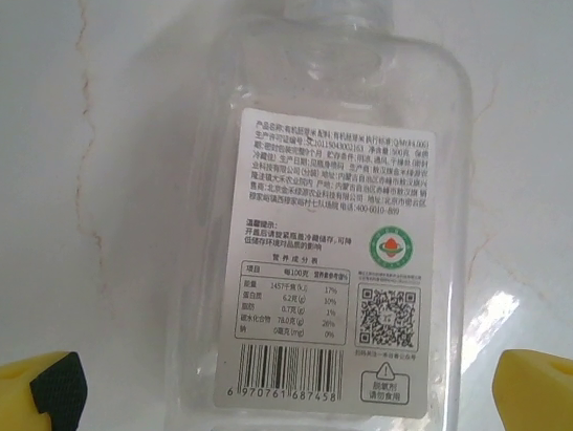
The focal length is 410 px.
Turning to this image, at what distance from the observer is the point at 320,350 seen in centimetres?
11.7

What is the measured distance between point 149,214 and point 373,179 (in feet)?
0.30

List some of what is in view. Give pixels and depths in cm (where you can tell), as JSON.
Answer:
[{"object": "table", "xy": [40, 125], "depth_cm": 16.2}, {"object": "square clear bottle", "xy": [312, 230]}]

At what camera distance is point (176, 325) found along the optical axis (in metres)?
0.16

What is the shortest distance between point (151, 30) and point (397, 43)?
0.11 metres

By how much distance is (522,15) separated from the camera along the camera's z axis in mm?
194

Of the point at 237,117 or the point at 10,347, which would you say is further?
the point at 10,347

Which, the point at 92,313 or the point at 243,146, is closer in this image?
the point at 243,146

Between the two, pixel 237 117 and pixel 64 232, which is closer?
pixel 237 117

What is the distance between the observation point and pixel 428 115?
7.20 inches

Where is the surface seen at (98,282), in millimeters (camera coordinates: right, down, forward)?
(-73, 26, 158)

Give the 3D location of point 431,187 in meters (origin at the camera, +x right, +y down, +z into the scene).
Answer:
(0.044, -0.009, 0.125)

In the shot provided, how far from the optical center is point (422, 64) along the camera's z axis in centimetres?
18.5

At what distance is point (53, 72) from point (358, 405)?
16.7 centimetres

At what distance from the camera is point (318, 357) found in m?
0.12

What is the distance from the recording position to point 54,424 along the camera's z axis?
83mm

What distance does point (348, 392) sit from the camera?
4.60 inches

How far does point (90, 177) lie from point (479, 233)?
0.16 metres
